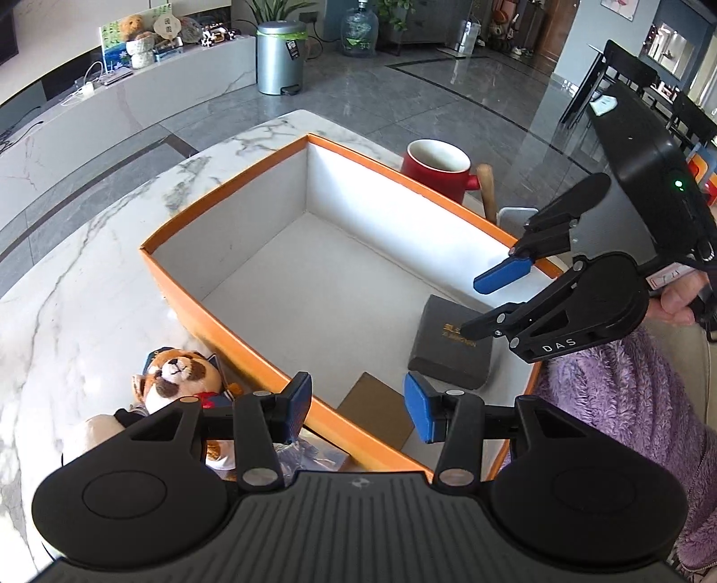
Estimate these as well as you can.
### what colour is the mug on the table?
red with a white inside

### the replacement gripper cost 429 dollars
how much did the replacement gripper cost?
429 dollars

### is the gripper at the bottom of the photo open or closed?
it's open

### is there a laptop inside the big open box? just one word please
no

### Estimate the distance between the camera and pixel column 613, row 433. Use m.
0.174 meters

### Does the camera see pixel column 171, row 415 from a shorter distance than the plush toy located at column 177, row 374? (Y/N)
Y

### For the log: distance between the plush toy located at column 177, row 374 and pixel column 613, row 433? Use m.
0.315 meters

### From pixel column 408, row 114, how far is pixel column 171, row 415? Use m.
1.707 meters

